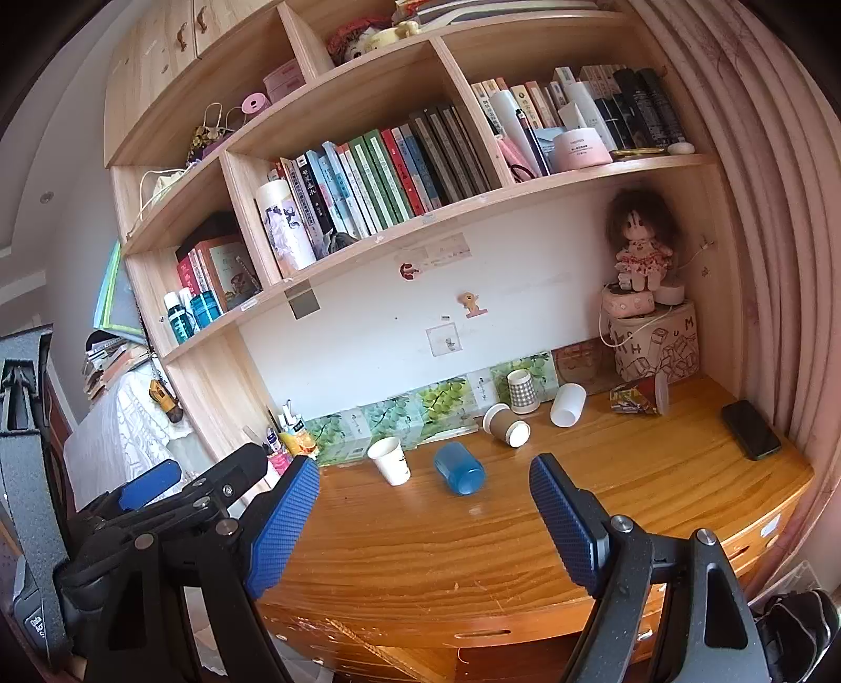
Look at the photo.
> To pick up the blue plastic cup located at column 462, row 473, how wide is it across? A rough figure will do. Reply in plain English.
0.06 m wide.
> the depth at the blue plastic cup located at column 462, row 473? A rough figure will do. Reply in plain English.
0.54 m from the camera.
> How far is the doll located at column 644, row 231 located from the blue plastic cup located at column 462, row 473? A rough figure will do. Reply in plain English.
Just about 0.59 m.
